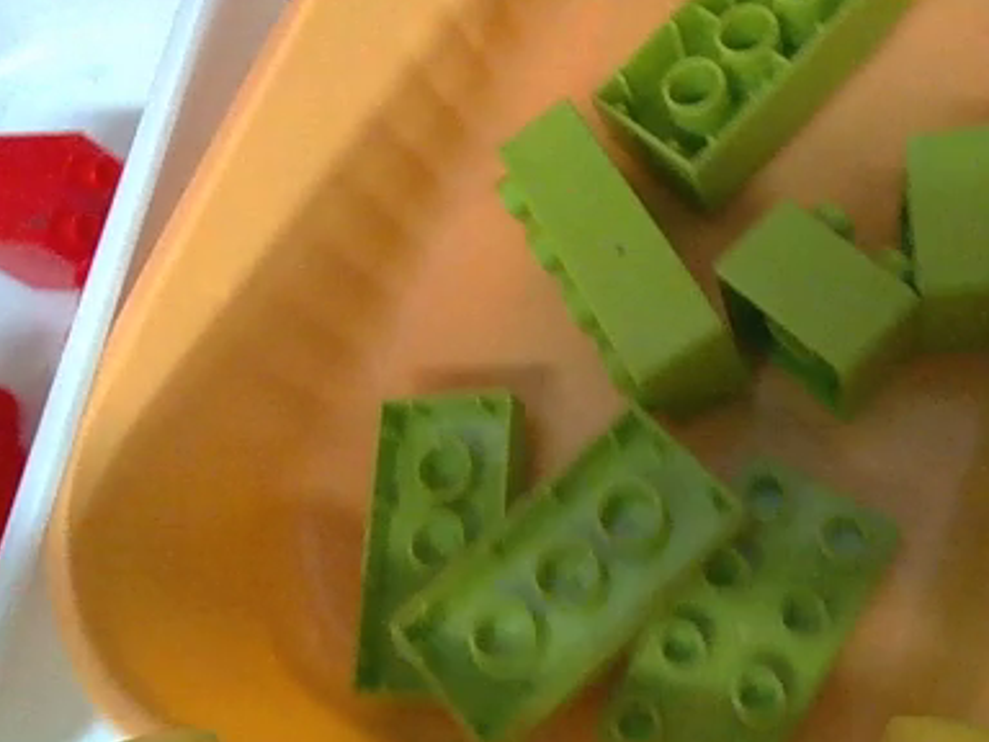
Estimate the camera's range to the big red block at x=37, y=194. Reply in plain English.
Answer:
The big red block at x=37, y=194 is at a depth of 25.5 cm.
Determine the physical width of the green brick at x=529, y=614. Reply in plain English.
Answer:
Edge to edge, the green brick at x=529, y=614 spans 3.2 cm.
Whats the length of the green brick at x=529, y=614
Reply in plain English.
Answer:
In real life, the green brick at x=529, y=614 is about 6.4 cm long.
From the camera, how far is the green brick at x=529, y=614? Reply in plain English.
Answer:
The z-distance from the camera to the green brick at x=529, y=614 is 18.8 cm.
